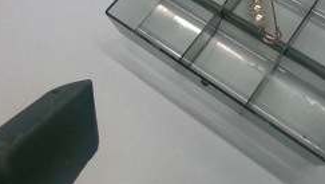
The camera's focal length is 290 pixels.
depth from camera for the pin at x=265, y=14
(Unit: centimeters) 23.4 cm
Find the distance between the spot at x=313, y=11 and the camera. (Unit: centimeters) 22.0 cm
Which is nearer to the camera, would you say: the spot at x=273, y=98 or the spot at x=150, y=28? the spot at x=273, y=98
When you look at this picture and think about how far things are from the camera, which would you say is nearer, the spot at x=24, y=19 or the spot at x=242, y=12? the spot at x=242, y=12
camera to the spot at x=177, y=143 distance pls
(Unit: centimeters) 22.2 cm
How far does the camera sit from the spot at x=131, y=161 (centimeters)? 22.6 cm
